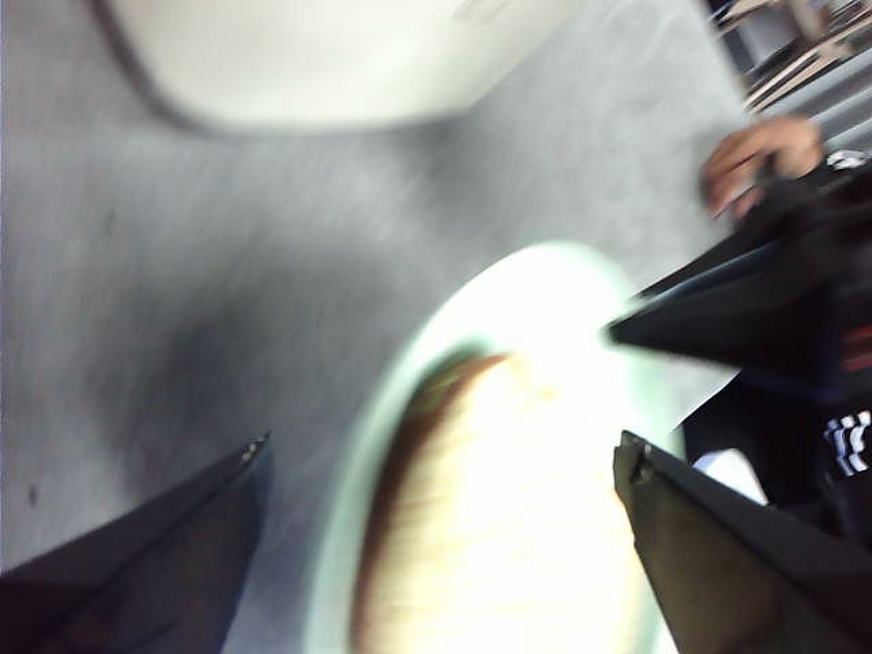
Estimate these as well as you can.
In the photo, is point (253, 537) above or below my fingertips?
Below
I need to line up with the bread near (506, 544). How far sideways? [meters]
Right: 0.015 m
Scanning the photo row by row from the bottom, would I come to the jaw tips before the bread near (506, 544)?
No
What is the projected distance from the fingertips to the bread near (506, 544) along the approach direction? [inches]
0.5 in
